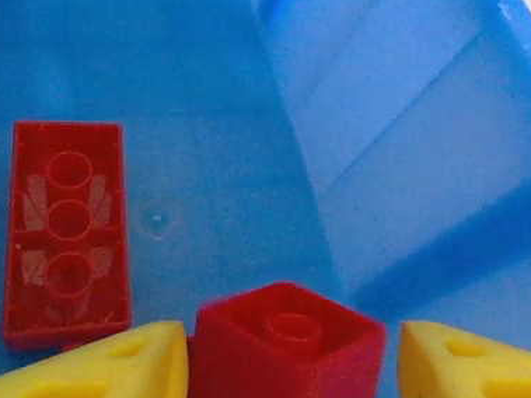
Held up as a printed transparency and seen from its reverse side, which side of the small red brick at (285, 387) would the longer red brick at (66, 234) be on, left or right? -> right
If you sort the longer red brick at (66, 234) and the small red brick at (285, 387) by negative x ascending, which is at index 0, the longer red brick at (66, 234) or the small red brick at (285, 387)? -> the small red brick
